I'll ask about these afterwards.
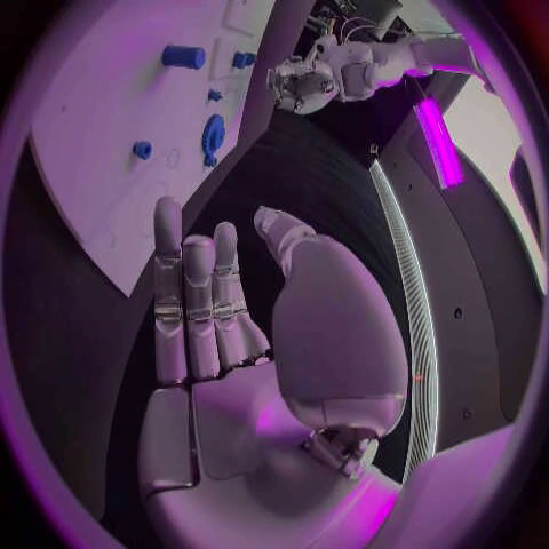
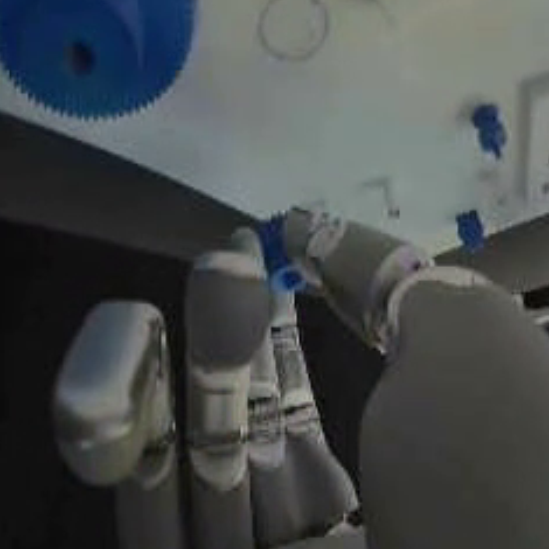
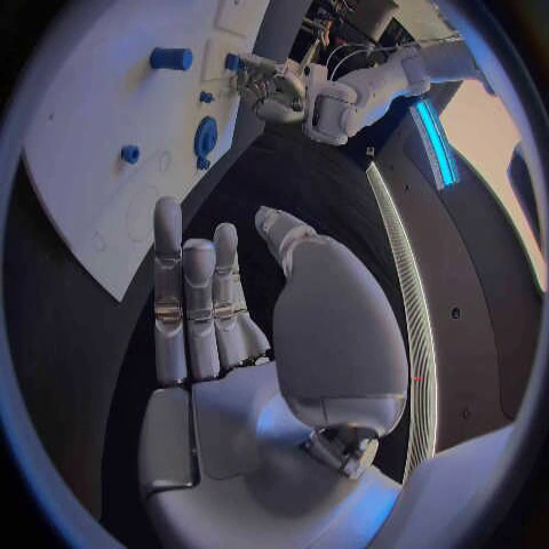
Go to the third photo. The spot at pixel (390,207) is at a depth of 1578 millimeters.
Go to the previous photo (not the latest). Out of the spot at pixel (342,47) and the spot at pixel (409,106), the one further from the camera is the spot at pixel (409,106).
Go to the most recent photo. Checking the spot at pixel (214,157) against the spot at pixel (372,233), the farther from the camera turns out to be the spot at pixel (372,233).
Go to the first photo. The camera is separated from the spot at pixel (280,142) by 1426 millimeters.
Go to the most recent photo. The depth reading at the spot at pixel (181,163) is 198 millimeters.
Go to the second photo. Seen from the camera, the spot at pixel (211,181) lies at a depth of 167 millimeters.
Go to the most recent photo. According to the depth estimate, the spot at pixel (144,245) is 185 millimeters from the camera.
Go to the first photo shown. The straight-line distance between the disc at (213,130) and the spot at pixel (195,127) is 42 millimeters.
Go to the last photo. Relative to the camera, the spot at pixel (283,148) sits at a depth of 1466 millimeters.
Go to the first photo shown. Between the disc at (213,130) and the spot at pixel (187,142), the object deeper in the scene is the disc at (213,130).
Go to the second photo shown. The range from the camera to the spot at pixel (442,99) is 127 millimeters.
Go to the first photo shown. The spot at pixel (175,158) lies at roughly 169 millimeters from the camera.
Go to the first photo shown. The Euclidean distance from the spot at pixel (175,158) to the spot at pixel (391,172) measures 2641 millimeters.
